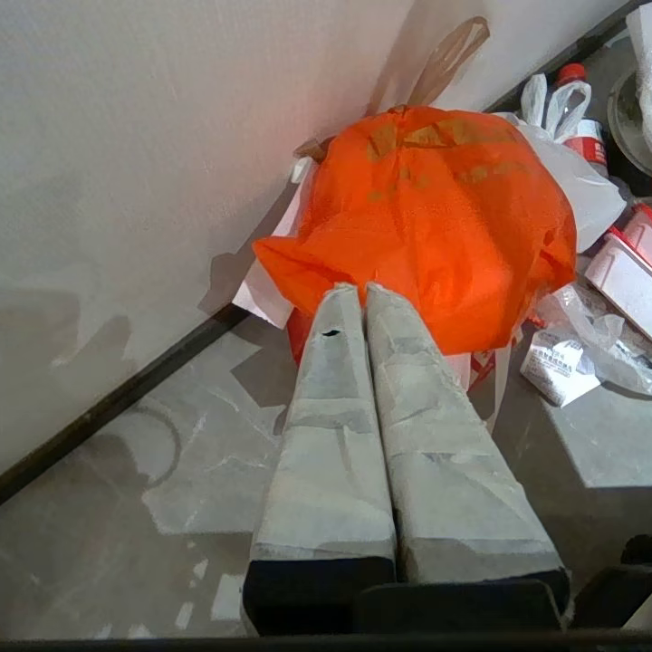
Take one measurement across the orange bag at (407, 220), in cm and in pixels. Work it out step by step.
Physical size ≈ 19.5 cm
Edges: (330, 144), (516, 327)
Size in pixels = √((516 - 330)² + (327 - 144)²) = 261 px
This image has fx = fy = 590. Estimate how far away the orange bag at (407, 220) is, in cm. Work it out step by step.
Depth = focal length · physical size / size in pixels = 590 · 19.5 / 261 = 44.1 cm
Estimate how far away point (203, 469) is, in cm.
67.4
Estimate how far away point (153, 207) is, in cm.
41.4
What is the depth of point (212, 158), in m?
0.412
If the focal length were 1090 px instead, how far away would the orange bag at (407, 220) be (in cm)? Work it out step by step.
Depth = focal length · physical size / size in pixels = 1090 · 19.5 / 261 = 81.4 cm
